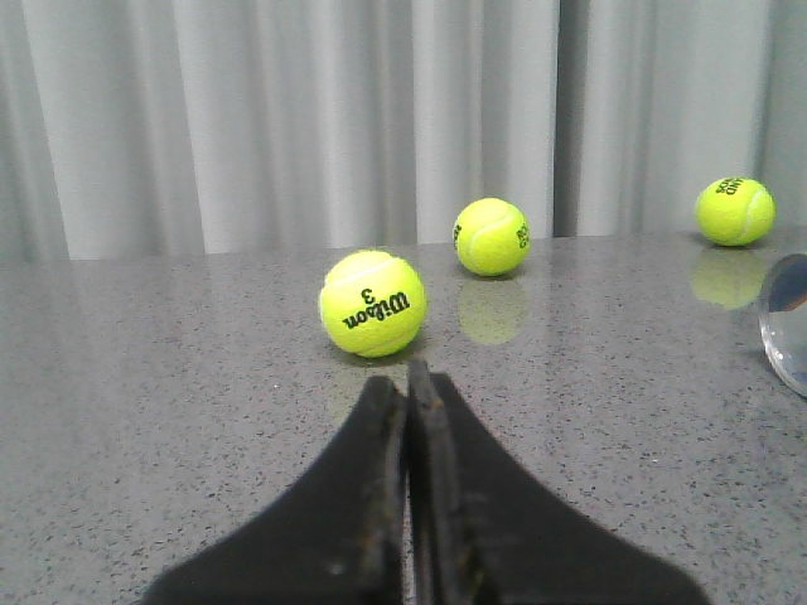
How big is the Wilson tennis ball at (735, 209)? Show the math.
True size ≈ 6.4 cm
Edge pixels: (735, 177), (735, 245)
Apparent size = 245 - 177 = 68 px
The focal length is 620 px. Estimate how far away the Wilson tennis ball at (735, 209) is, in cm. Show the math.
Depth = focal length · true size / apparent size = 620 · 6.4 / 68 = 58.4 cm
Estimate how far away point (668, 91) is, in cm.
66.4
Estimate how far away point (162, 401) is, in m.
0.36
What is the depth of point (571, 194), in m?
0.68
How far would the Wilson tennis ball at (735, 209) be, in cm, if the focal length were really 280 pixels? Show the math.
Depth = focal length · true size / apparent size = 280 · 6.4 / 68 = 26.4 cm
